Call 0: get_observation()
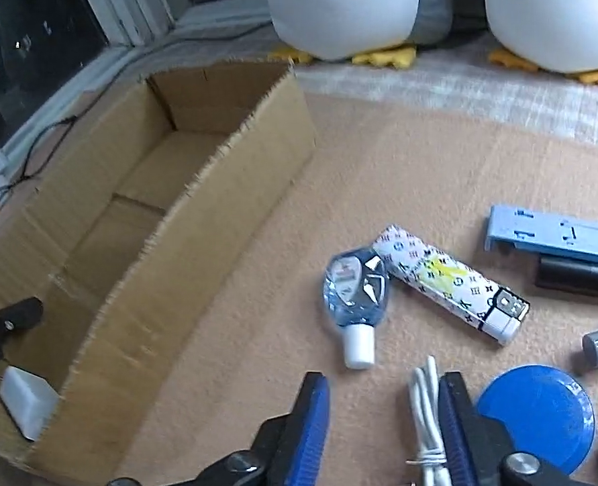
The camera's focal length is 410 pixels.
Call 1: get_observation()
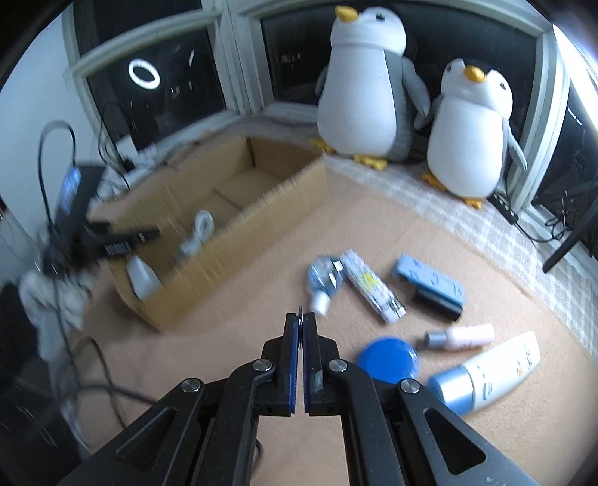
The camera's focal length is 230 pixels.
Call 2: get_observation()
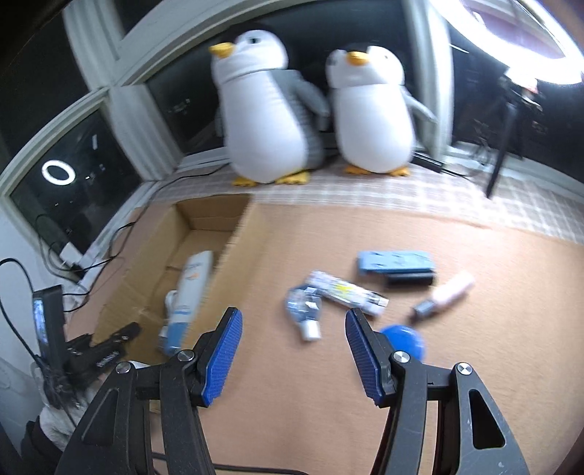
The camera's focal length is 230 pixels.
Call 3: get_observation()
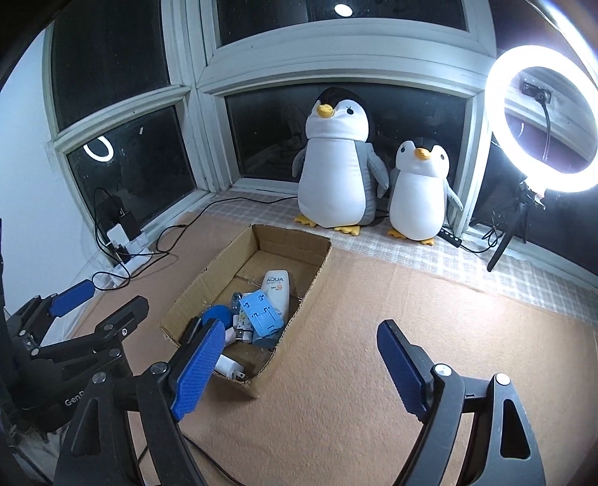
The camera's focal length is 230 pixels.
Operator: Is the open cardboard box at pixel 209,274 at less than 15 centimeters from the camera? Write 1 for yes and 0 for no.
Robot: 0
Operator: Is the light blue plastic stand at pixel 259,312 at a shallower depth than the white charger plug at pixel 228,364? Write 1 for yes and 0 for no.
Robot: 0
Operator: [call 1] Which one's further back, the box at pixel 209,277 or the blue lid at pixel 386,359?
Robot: The box, I'd say.
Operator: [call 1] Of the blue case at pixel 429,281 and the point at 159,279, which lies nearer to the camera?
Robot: Should be the blue case at pixel 429,281.
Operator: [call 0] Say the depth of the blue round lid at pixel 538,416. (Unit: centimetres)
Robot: Somewhere near 12.5 centimeters.
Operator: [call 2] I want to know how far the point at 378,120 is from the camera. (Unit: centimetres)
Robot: The camera is 25.2 centimeters from the point at 378,120.
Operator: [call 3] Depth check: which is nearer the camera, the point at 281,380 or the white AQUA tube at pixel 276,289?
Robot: The point at 281,380 is nearer the lens.
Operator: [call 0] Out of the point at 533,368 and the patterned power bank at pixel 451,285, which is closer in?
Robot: The point at 533,368 is closest.
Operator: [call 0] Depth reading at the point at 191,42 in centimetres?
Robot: Somewhere near 52.8 centimeters.
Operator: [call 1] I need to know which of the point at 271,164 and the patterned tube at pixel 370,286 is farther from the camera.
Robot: The point at 271,164, by depth.
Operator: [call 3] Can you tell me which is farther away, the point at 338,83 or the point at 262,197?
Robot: The point at 262,197, I'd say.
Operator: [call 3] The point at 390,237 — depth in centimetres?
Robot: Close to 46.6 centimeters.
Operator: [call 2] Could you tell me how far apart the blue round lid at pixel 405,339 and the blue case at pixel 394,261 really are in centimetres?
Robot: The distance is about 8.1 centimeters.
